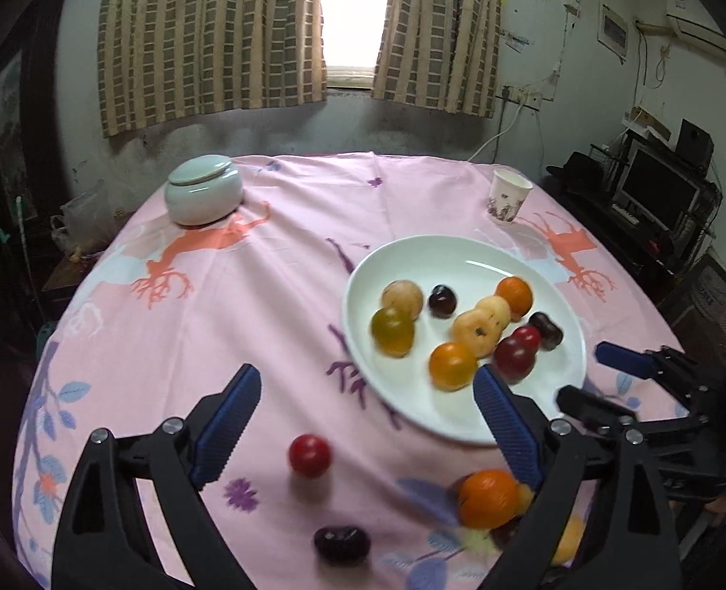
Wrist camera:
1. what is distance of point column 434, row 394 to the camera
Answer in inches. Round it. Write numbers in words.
Nine inches
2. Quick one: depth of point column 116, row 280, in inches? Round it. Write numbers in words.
Twelve inches
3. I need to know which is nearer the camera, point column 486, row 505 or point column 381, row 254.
Point column 486, row 505
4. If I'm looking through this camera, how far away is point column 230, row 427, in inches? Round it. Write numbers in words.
Three inches
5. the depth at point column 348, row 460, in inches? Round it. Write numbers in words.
Eight inches
